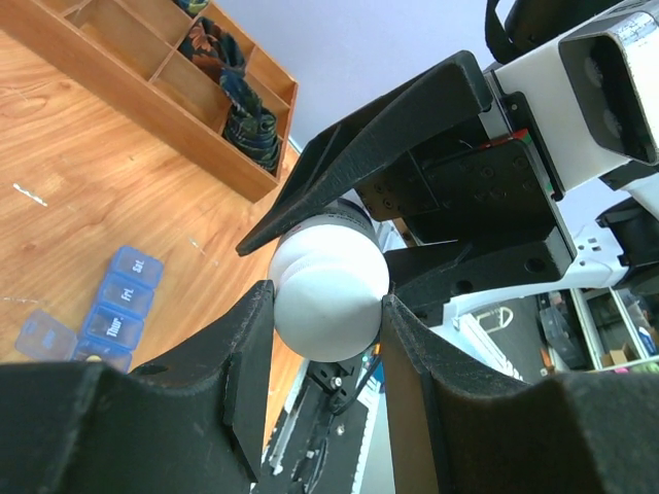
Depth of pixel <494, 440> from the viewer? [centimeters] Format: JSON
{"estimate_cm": 4.3}
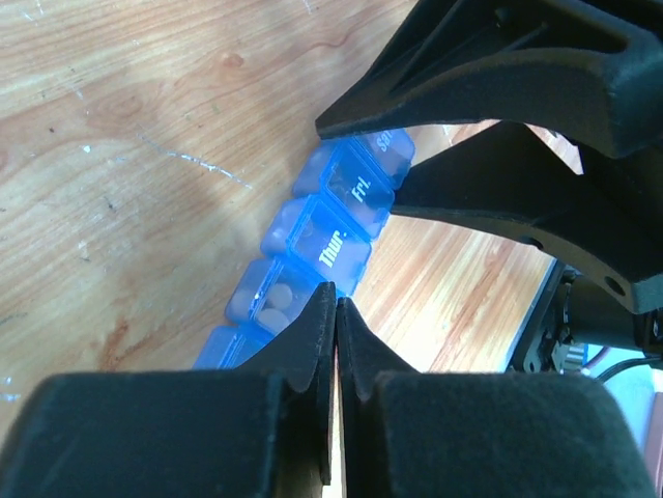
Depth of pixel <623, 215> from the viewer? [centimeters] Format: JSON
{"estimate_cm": 12.7}
